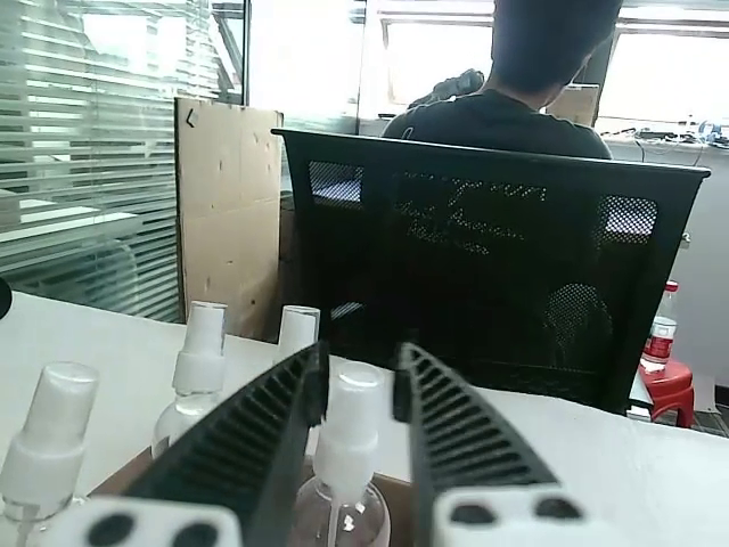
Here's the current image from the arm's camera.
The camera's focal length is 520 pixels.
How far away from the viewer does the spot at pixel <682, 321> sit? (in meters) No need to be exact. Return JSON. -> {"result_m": 1.95}
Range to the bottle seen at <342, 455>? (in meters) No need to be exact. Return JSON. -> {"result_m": 0.19}
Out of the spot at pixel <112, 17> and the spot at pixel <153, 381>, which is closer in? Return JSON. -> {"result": "spot at pixel <153, 381>"}
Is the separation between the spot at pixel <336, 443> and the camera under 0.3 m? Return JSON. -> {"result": true}
